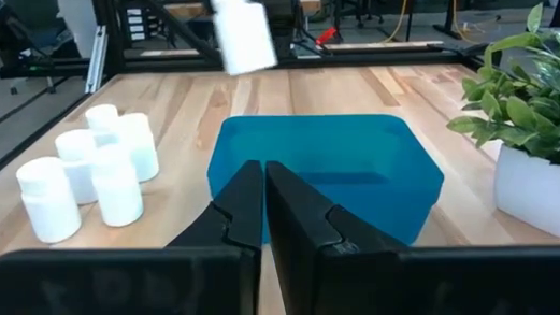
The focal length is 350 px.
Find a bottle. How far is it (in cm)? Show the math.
Pixel: (48, 200)
Edge pixels: (34, 160), (63, 239)
Span in the image = sqrt((63 - 34)^2 + (239 - 160)^2) = 84 px
Actual span: about 7.8 cm
Distance from the camera = focal length * actual span / span in the image = 350 * 7.8 / 84 = 32.5 cm
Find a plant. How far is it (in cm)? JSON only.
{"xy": [543, 119], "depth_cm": 25.3}
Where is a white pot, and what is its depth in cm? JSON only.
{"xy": [537, 186], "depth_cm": 28.3}
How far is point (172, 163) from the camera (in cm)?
43.6
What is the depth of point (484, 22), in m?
4.535
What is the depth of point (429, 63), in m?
0.724
